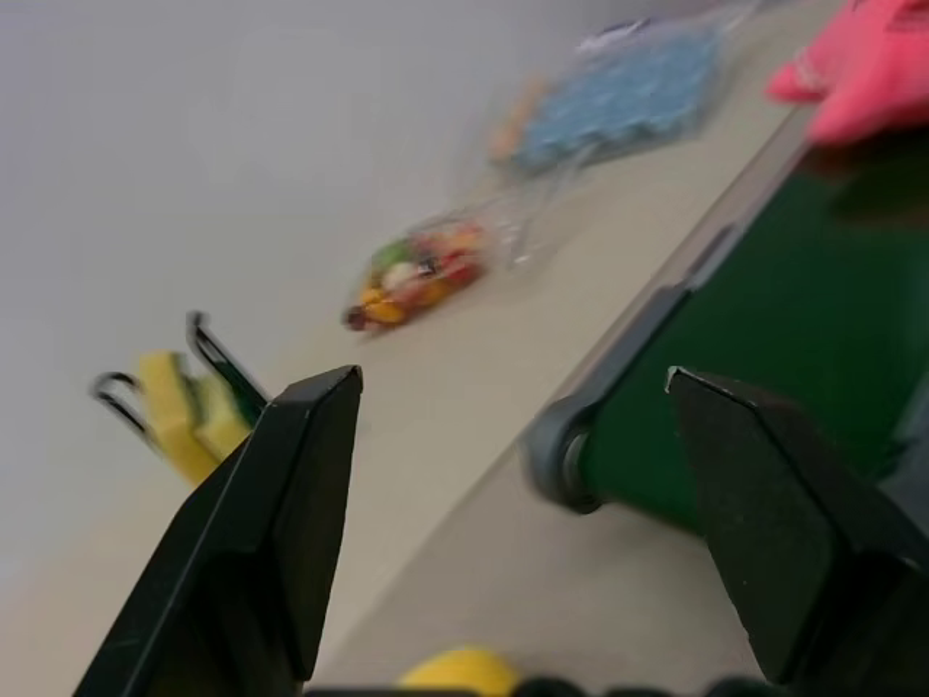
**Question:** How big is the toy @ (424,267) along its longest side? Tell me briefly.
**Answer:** 16.0 cm, roughly.

